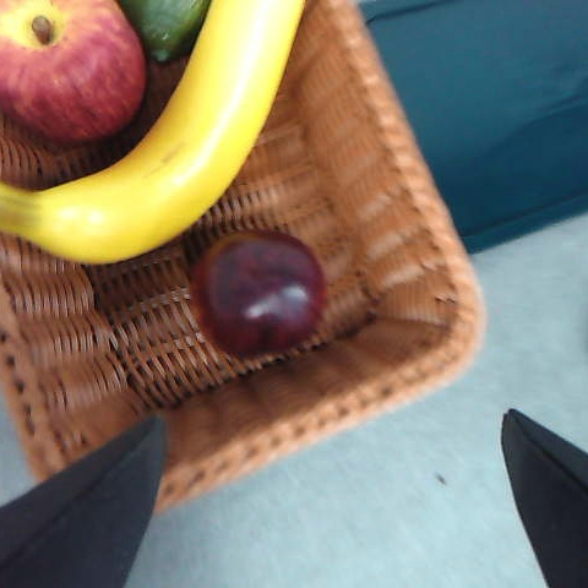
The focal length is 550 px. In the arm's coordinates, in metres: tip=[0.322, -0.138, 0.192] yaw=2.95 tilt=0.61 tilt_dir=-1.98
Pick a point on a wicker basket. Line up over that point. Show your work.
Wicker basket: pixel (413, 295)
Going straight down, the gripper lands at: (300, 429)
Offset right in the image ≈ 0.057 m
Offset up in the image ≈ 0.063 m
Image right, in the arm's axes = (cos(yaw), sin(yaw)) = (cos(2.95), sin(2.95)) = (-0.982, 0.190)
Image up, in the arm's axes = (-sin(yaw), cos(yaw)) = (-0.190, -0.982)
Move = offset right · image right + offset up · image up = 0.057 · (-0.982, 0.190) + 0.063 · (-0.190, -0.982) = (-0.068, -0.051) m
Target = tip + move = (0.322, -0.138) + (-0.068, -0.051) = (0.254, -0.189) m
Distance to move = √((-0.068)² + (-0.051)²) = 0.085 m
Already lined up (within 0.02 m)? 0.085 ≥ 0.02, so no
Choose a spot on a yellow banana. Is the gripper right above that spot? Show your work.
Yellow banana: pixel (169, 147)
Going straight down, the gripper lands at: (300, 429)
Offset right in the image ≈ -0.060 m
Offset up in the image ≈ 0.124 m
Image right, in the arm's axes = (cos(yaw), sin(yaw)) = (cos(2.95), sin(2.95)) = (-0.982, 0.190)
Image up, in the arm's axes = (-sin(yaw), cos(yaw)) = (-0.190, -0.982)
Move = offset right · image right + offset up · image up = -0.060 · (-0.982, 0.190) + 0.124 · (-0.190, -0.982) = (0.035, -0.133) m
Target = tip + move = (0.322, -0.138) + (0.035, -0.133) = (0.357, -0.271) m
Distance to move = √(0.035² + (-0.133)²) = 0.138 m
Lined up (within 0.02 m)? 0.138 ≥ 0.02, so no
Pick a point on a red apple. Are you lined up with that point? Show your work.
Red apple: pixel (55, 64)
Going straight down, the gripper lands at: (300, 429)
Offset right in the image ≈ -0.101 m
Offset up in the image ≈ 0.144 m
Image right, in the arm's axes = (cos(yaw), sin(yaw)) = (cos(2.95), sin(2.95)) = (-0.982, 0.190)
Image up, in the arm's axes = (-sin(yaw), cos(yaw)) = (-0.190, -0.982)
Move = offset right · image right + offset up · image up = -0.101 · (-0.982, 0.190) + 0.144 · (-0.190, -0.982) = (0.072, -0.161) m
Target = tip + move = (0.322, -0.138) + (0.072, -0.161) = (0.394, -0.299) m
Distance to move = √(0.072² + (-0.161)²) = 0.176 m
Lined up (within 0.02 m)? 0.176 ≥ 0.02, so no
